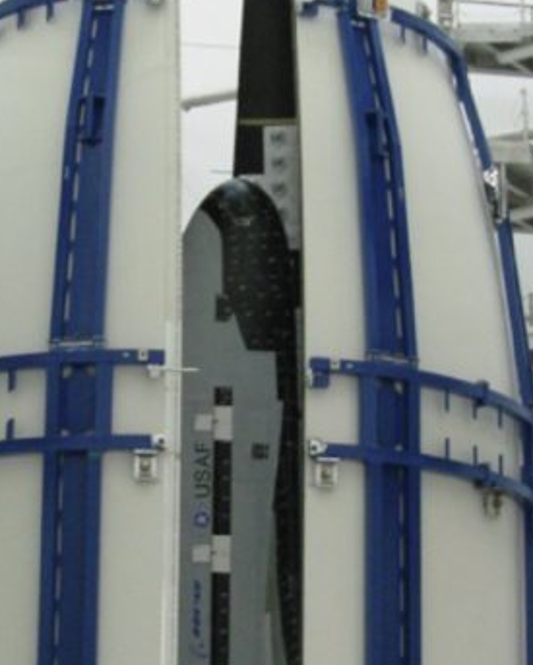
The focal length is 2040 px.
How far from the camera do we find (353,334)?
532 inches

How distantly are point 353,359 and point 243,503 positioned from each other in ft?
4.57

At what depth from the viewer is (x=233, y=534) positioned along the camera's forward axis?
14.0 metres

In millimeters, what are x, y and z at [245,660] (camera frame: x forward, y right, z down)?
(13754, -144, 2218)

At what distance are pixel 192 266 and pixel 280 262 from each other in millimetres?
631

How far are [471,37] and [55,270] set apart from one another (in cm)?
1227

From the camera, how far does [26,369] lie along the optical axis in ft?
43.7

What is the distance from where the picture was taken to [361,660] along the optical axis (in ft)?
42.0

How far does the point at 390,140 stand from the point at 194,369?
82.3 inches

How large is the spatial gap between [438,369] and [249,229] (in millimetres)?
1952

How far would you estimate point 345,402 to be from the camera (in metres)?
13.3

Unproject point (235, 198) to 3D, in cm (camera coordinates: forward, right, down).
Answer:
(1505, -23, -98)

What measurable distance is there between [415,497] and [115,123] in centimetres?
325

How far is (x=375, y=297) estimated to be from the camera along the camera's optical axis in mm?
13584

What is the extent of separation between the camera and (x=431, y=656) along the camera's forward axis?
1312 cm

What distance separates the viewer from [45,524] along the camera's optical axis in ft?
42.3

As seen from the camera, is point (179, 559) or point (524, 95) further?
point (524, 95)

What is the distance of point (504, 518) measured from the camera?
1393 centimetres

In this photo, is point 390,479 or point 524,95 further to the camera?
point 524,95

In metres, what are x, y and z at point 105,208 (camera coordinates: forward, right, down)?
(13.56, -1.06, -0.82)
